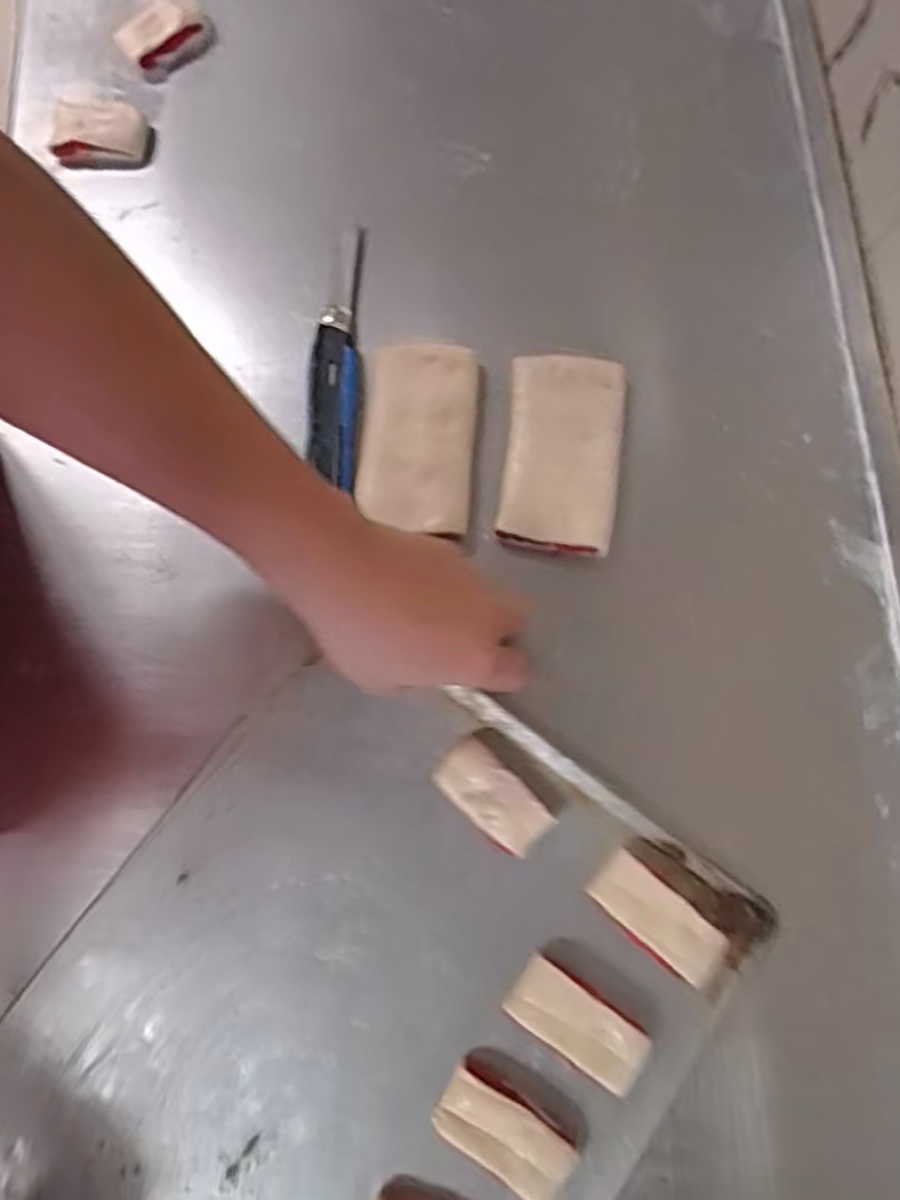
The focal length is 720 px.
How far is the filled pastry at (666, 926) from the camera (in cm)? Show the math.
Endpoints: (602, 866), (720, 971)
Physical span ≈ 9.1 cm
Apparent span = √((720 − 602)² + (971 − 866)²) = 158 px
Depth = focal length × physical span ÷ apparent span = 720 × 9.1 ÷ 158 = 41.5 cm
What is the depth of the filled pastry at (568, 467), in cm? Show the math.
Endpoints: (573, 355), (551, 552)
Physical span ≈ 13.5 cm
Apparent span = √((573 − 551)² + (552 − 355)²) = 198 px
Depth = focal length × physical span ÷ apparent span = 720 × 13.5 ÷ 198 = 49.1 cm
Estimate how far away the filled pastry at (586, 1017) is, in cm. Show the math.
Endpoints: (517, 979), (640, 1072)
Physical span ≈ 8.7 cm
Apparent span = √((640 − 517)² + (1072 − 979)²) = 154 px
Depth = focal length × physical span ÷ apparent span = 720 × 8.7 ÷ 154 = 40.7 cm
